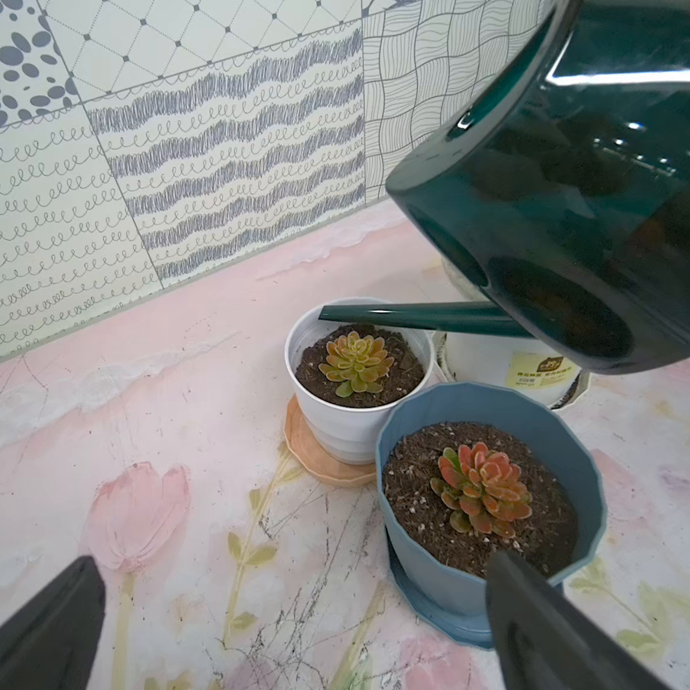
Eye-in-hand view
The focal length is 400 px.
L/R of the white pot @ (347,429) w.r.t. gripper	right
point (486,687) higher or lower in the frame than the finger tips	lower
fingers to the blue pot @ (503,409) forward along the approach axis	19.0 cm
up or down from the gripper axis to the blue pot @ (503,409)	down
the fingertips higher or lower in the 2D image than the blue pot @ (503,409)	lower
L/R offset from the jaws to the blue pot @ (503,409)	right by 15.8 cm
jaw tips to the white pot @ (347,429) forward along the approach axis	20.6 cm
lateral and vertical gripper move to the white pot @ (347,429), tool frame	right by 4.4 cm, down by 11.7 cm
